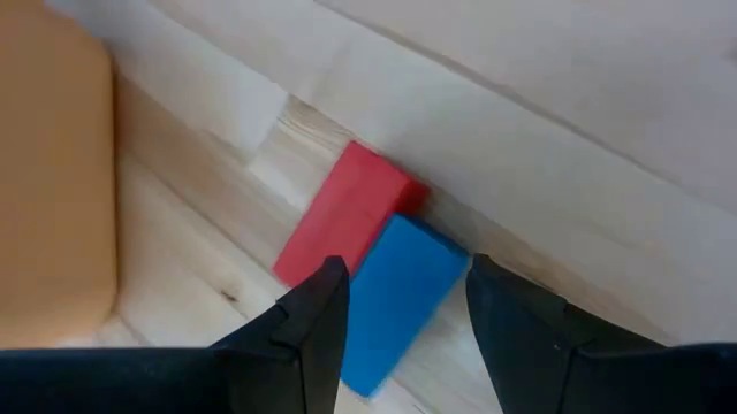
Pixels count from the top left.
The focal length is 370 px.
Question: how far away is pixel [565, 250] from the camera in this shot
Answer in cm.
Answer: The camera is 13.6 centimeters from pixel [565, 250].

Question: Please tell me the depth of pixel [124, 289] as seen from the camera. Answer in cm.
Answer: Somewhere near 21.0 centimeters.

Question: Depth of the blue block at [397, 299] from the viewer, in cm?
Answer: Its depth is about 12.7 centimeters.

Question: How far does the camera sit from pixel [521, 18], in cm?
Answer: About 14.7 centimeters.

Question: Any idea how far pixel [486, 48] is from the blue block at [397, 299], in cm?
Answer: 10.6 centimeters

Question: In terms of depth, which comes first from the camera: pixel [370, 189] or pixel [364, 85]?
Answer: Should be pixel [370, 189].

